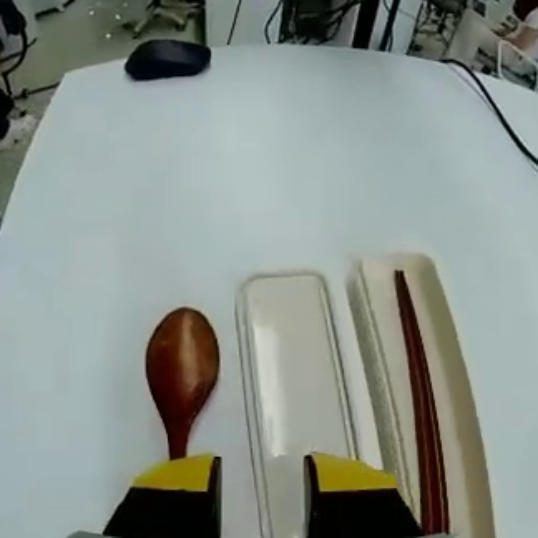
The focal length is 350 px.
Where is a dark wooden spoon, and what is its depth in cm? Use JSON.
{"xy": [183, 364], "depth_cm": 17.7}
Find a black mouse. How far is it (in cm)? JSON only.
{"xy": [168, 60], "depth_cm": 31.0}
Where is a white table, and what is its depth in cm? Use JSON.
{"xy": [206, 195], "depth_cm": 24.4}
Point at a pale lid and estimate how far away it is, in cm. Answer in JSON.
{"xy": [296, 410], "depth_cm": 17.9}
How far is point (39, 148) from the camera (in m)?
0.27
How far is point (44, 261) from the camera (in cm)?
21.6
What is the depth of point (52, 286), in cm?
20.7
